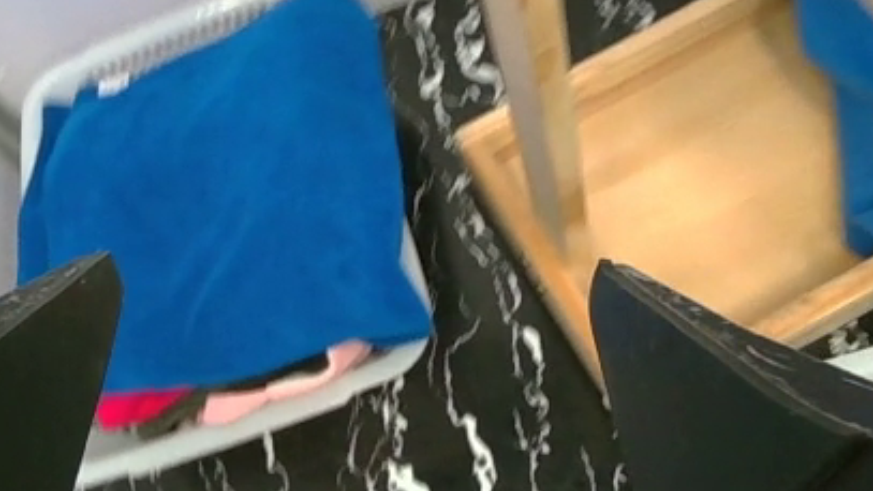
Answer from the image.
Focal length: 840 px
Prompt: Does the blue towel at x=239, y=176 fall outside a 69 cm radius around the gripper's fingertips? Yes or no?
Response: no

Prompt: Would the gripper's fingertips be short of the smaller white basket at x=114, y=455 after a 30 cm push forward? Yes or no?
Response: no

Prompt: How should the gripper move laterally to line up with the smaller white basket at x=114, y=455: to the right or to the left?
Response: left

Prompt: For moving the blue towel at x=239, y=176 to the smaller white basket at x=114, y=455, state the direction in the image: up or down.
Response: down

